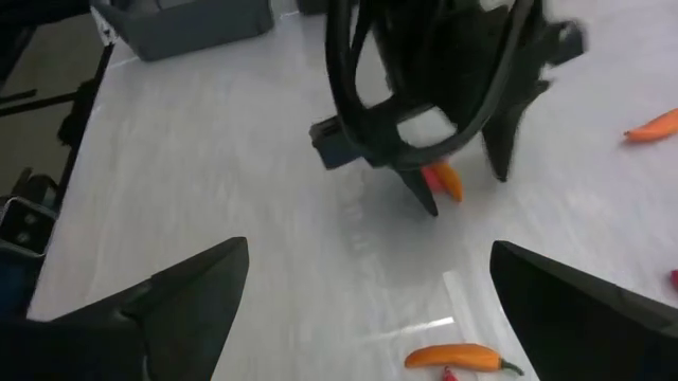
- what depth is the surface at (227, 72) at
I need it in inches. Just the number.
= 16
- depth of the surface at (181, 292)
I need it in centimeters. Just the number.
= 7
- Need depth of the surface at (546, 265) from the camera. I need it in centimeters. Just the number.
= 9
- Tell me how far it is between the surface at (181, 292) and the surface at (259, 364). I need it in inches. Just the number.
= 7
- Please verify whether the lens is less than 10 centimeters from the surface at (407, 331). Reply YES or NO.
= NO
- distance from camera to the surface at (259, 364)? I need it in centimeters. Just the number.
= 23
